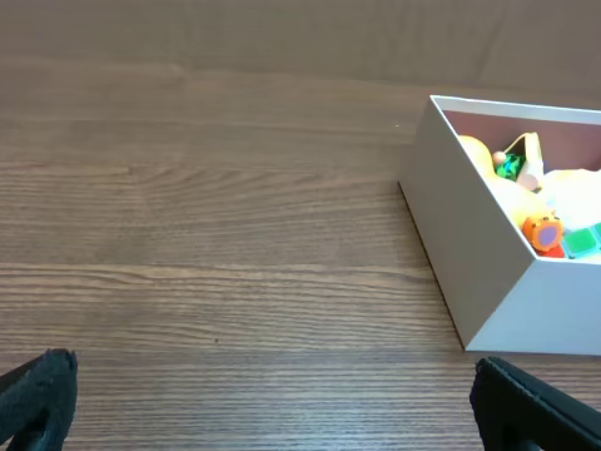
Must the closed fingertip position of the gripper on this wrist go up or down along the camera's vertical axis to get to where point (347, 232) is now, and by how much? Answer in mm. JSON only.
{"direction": "up", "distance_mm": 28}

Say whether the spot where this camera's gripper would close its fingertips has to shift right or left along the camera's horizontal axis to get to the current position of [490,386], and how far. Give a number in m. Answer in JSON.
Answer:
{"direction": "right", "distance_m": 0.048}

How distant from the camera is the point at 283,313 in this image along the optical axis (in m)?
0.279

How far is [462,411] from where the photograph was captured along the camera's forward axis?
0.246 meters

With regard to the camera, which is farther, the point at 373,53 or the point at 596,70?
the point at 596,70

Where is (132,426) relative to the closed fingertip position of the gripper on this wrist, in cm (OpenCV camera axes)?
(-8.4, 7.4, 11.6)

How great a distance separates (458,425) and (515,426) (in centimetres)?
18.3

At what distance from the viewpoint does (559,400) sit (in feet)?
0.240

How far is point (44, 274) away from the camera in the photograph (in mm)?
272

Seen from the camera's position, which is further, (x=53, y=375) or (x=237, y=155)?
(x=237, y=155)

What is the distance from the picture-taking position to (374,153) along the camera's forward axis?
0.451 m

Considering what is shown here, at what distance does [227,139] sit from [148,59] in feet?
0.747

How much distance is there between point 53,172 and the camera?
0.354 meters

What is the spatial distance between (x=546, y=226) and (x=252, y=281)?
0.207 metres

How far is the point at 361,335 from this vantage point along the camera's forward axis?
0.905ft

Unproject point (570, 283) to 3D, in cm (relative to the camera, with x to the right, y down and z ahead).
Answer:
(15.0, 3.2, 23.3)

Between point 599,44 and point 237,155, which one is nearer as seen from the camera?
point 237,155

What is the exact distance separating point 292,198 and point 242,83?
24.6 cm

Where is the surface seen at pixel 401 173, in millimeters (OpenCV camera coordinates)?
(96, -50, 399)

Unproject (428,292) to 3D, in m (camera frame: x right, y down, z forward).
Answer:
(0.096, 0.050, 0.312)

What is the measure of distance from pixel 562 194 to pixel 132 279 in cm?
34.1

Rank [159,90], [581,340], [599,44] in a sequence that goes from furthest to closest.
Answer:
[599,44], [159,90], [581,340]

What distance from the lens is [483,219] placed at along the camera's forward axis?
26.7 cm

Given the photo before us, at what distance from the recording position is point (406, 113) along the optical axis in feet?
1.757

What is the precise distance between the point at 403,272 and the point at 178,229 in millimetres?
182

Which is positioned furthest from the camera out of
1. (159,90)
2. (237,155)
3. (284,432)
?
(159,90)

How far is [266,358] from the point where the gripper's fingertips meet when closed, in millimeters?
166
